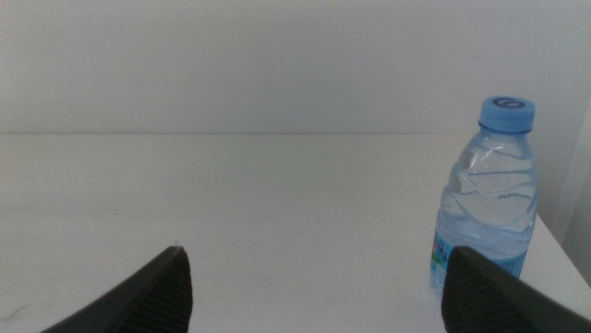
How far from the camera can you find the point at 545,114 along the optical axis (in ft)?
1.982

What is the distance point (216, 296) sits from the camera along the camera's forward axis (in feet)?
1.119

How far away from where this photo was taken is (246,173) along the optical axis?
1.702 ft

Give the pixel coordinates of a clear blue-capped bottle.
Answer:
[485, 200]

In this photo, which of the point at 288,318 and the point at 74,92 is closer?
the point at 288,318

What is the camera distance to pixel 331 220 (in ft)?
1.417

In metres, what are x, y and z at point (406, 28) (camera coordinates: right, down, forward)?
(0.149, -0.184, 0.564)

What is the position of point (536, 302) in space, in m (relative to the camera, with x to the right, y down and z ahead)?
(0.048, 0.028, 0.084)

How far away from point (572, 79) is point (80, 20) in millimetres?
689

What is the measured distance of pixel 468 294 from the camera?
103 mm

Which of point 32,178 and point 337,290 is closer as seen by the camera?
point 337,290

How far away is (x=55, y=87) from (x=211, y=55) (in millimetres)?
251

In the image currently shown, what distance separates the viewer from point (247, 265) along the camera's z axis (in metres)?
0.373

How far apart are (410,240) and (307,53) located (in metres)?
0.310

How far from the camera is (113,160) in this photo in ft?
1.791

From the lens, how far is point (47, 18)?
58.9cm

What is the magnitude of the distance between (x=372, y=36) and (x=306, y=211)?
0.273 m

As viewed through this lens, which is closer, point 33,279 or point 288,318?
point 288,318
